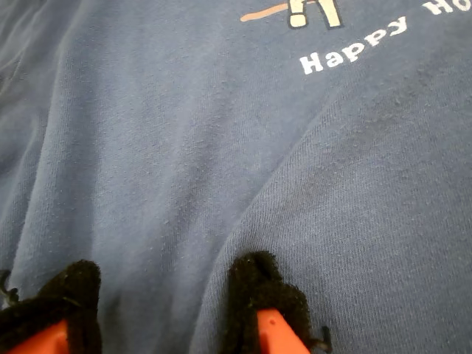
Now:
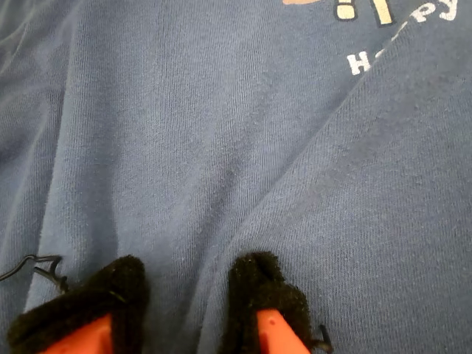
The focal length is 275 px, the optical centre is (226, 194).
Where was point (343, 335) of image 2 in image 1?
moved
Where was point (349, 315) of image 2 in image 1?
moved
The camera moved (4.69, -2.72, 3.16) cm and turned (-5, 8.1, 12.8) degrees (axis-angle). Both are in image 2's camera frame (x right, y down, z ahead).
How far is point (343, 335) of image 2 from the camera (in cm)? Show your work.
In image 1: it moved, so can't triangulate
Depth by eye ≈ 9.8 cm
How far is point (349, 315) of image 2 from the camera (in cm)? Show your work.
In image 1: it moved, so can't triangulate
Depth by eye ≈ 9.7 cm
